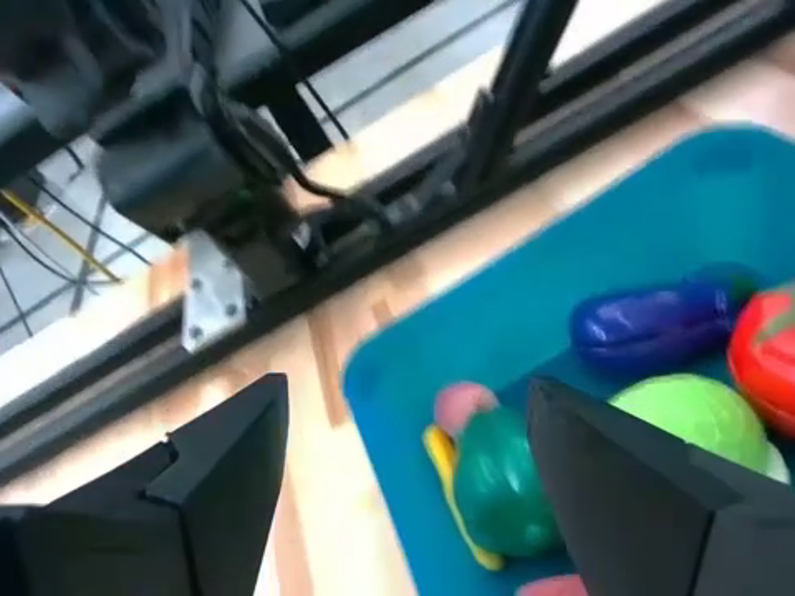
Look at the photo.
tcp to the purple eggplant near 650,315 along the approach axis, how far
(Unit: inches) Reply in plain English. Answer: Approximately 4.3 inches.
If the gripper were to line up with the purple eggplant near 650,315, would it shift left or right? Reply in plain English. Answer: I'm going with right.
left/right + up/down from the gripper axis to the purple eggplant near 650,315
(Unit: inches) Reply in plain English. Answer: It's 4.3 inches to the right and 1.0 inches down.
